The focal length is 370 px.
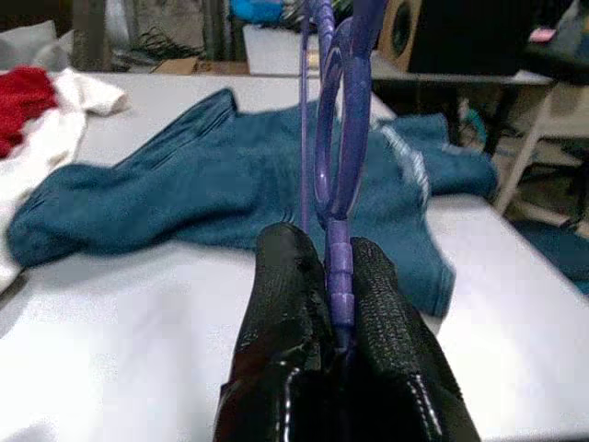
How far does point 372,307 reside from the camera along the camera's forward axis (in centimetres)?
6.5

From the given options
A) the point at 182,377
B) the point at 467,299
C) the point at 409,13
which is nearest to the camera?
the point at 182,377

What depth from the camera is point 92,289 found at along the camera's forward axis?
0.737 ft

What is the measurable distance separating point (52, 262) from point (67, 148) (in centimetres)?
19.9

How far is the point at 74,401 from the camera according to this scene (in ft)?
0.552

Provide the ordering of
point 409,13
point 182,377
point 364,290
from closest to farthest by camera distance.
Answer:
point 364,290, point 182,377, point 409,13

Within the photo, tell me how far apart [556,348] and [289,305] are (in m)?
0.223

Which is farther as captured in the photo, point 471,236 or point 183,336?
point 471,236

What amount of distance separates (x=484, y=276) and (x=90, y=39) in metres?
1.429

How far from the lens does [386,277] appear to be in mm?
72

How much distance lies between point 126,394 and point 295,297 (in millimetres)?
150

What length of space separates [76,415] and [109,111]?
43.0 cm

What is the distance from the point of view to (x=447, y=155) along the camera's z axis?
36.6cm

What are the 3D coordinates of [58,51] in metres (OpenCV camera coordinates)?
(-0.755, -0.533, 1.193)

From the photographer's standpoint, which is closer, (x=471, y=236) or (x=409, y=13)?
(x=471, y=236)

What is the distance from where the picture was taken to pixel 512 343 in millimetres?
215

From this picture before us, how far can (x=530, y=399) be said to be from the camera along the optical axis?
0.186 metres

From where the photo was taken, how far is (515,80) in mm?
825

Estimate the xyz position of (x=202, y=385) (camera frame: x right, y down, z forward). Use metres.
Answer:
(-0.044, 0.080, 0.176)

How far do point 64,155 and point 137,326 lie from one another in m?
0.261

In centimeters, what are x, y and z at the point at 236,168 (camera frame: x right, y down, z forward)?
(-4.6, -3.9, 29.8)

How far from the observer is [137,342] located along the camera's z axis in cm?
19.5

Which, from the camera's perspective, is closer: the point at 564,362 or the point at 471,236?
the point at 564,362
